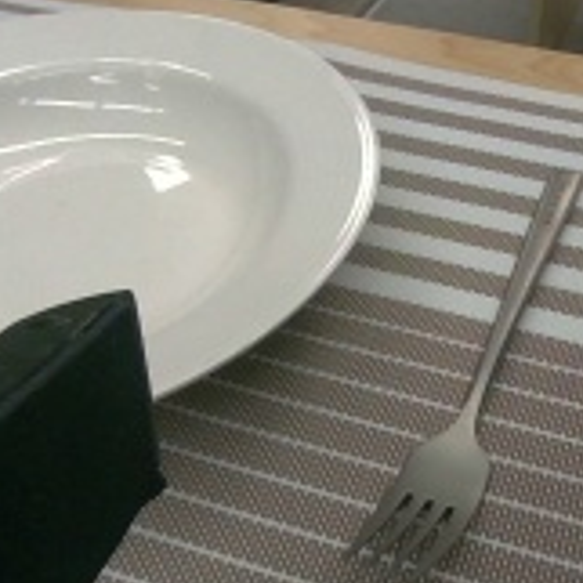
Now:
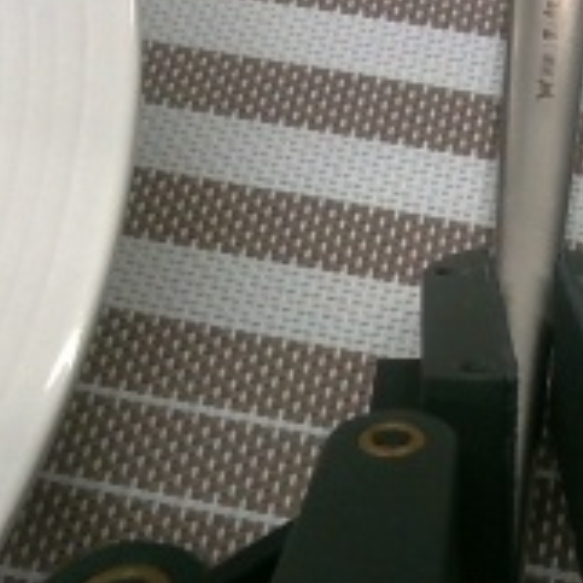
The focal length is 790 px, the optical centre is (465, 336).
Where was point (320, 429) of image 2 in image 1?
[434, 331]
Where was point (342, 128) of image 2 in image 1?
[455, 240]
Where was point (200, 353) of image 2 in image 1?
[390, 303]
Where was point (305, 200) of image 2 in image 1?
[437, 261]
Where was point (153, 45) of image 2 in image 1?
[382, 207]
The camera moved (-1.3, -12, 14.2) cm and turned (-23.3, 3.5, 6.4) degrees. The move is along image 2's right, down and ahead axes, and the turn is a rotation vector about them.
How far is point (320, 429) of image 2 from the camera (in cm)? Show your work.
Same point in image 1: (434, 331)
Lens distortion: small
With the camera's turn undone = (434, 331) rotated by (23.3, -3.5, -6.4) degrees = (360, -3)
Parallax in y = -3 − 429 = -432 px
Pixels from centre = -3 − 336 = -339 px
Depth = (focal length × move down − pixels from centre × move ahead) ÷ parallax = (790 × (-12) − (-339) × 14.2) ÷ (-432) = (-9480 − (-4813.8)) ÷ (-432) = -4666.2 ÷ (-432) = 10.8 cm
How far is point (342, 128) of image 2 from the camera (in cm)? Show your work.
Same point in image 1: (455, 240)
Lens distortion: small
With the camera's turn undone = (455, 240) rotated by (23.3, -3.5, -6.4) degrees = (369, -120)
Parallax in y = -120 − 128 = -248 px
Pixels from centre = -120 − 336 = -456 px
Depth = (focal length × move down − pixels from centre × move ahead) ÷ parallax = (790 × (-12) − (-456) × 14.2) ÷ (-248) = (-9480 − (-6475.2)) ÷ (-248) = -3004.8 ÷ (-248) = 12.1 cm
